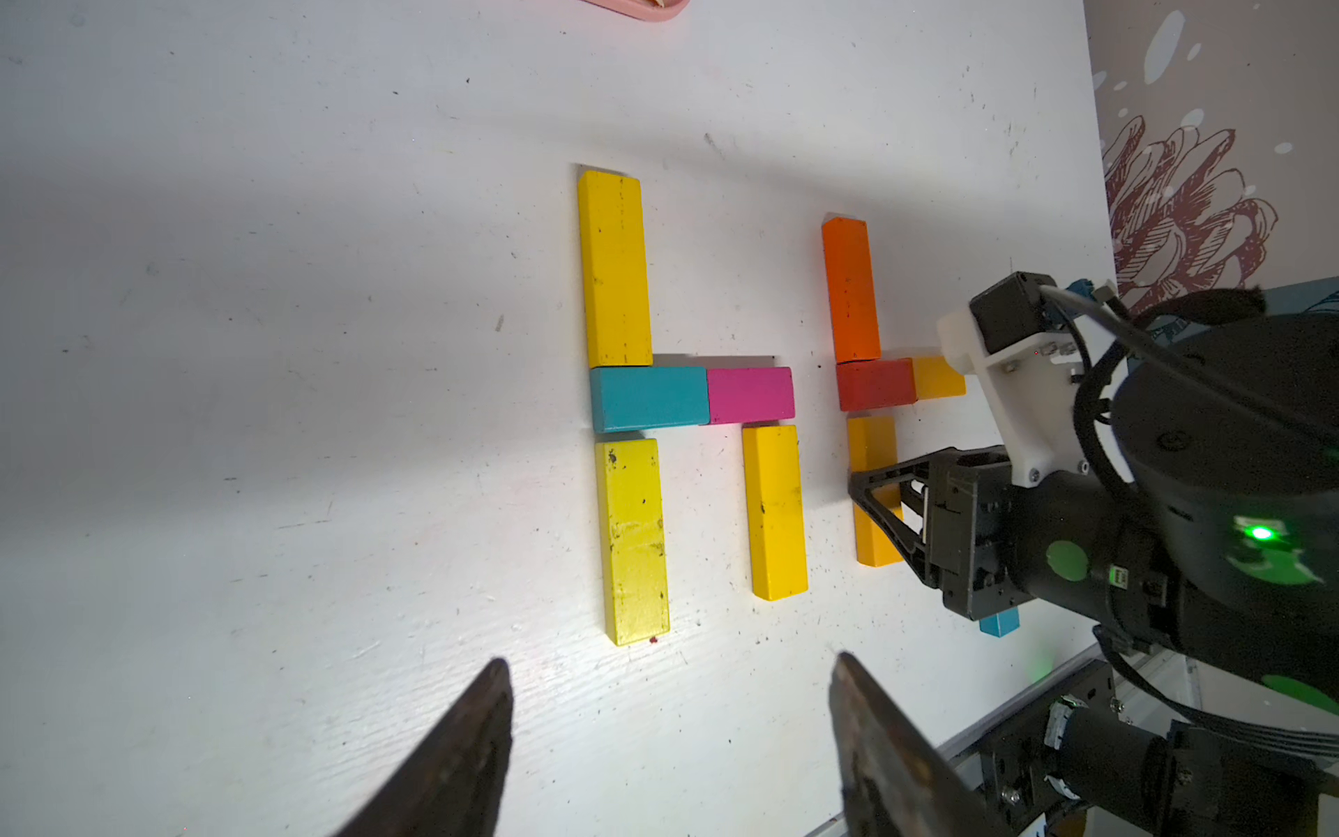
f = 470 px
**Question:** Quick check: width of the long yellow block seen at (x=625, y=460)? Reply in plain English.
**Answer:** Close to 30 millimeters.

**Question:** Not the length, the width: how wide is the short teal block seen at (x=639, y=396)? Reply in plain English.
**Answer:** 28 millimeters wide.

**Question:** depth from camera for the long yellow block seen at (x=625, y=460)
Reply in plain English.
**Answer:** That's 222 millimeters.

